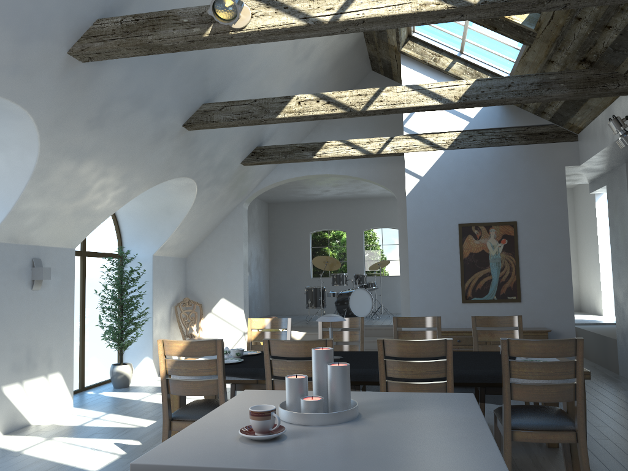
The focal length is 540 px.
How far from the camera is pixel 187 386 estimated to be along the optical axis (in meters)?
3.66

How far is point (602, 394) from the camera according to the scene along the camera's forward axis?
6.26m

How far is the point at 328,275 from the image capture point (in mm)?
14114

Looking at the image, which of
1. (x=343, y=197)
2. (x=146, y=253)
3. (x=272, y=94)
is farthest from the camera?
(x=343, y=197)

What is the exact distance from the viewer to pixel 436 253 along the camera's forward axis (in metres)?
7.24

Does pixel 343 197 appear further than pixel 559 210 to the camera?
Yes

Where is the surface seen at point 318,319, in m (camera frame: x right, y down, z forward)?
(0.04, 0.68, 4.37)

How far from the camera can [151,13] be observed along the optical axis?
12.8 feet

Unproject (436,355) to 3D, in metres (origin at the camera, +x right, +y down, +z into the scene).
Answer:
(0.75, 0.74, 3.34)

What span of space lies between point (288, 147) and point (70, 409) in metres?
4.32

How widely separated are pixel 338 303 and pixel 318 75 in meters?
5.61

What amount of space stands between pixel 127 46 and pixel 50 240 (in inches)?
109

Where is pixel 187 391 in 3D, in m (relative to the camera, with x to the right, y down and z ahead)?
(-0.85, 1.05, 3.66)

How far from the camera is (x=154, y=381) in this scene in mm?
7777

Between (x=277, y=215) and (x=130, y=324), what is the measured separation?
7.33 metres

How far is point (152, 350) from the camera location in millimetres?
8015

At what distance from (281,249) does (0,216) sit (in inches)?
376

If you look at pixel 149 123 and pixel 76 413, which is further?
pixel 76 413

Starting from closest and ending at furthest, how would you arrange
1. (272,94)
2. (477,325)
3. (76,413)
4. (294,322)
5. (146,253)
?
(477,325)
(76,413)
(272,94)
(146,253)
(294,322)

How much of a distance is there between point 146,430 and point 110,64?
10.9 ft

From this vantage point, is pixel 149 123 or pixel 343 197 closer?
pixel 149 123

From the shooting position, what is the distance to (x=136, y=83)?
15.9 ft

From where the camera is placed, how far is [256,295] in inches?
518
